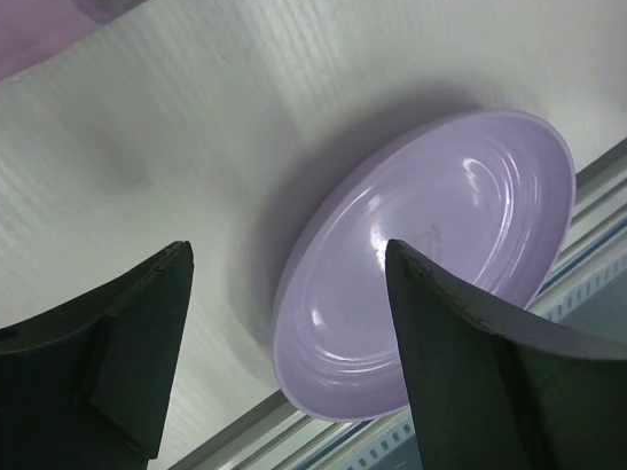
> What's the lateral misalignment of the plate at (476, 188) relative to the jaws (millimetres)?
With respect to the gripper tips, the lateral displacement of the plate at (476, 188) is 107 millimetres right.
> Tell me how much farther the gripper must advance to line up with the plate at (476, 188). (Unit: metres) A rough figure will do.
Looking down the gripper's axis, the fingertips are behind the plate at (476, 188) by 0.08 metres.
